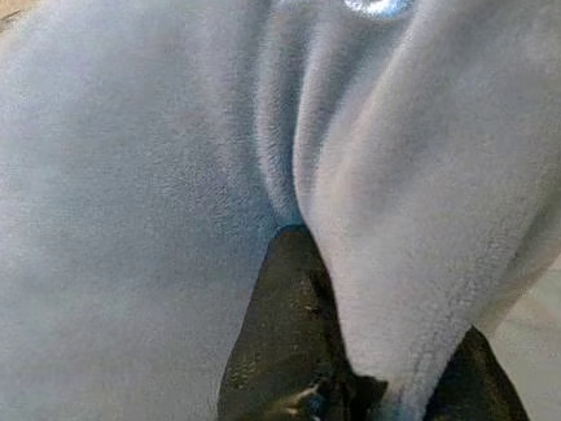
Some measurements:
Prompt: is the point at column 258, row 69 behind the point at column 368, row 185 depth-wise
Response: yes

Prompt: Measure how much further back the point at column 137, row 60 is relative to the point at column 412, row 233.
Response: 3.9 centimetres

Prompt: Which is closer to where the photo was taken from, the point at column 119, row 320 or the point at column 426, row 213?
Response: the point at column 426, row 213

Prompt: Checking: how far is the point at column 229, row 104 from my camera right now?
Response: 9.5 centimetres

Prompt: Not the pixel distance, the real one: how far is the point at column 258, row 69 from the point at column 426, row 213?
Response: 4.3 centimetres

